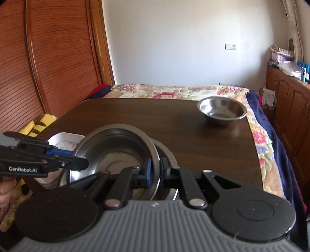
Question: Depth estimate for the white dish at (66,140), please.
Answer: 321 mm

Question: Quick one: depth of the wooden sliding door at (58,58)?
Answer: 841 mm

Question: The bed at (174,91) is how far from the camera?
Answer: 1312 mm

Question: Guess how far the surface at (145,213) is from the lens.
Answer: 51 mm

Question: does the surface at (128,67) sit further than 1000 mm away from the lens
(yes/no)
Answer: Yes

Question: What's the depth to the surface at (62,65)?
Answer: 901 mm

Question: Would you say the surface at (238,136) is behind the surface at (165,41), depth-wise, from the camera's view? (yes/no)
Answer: No

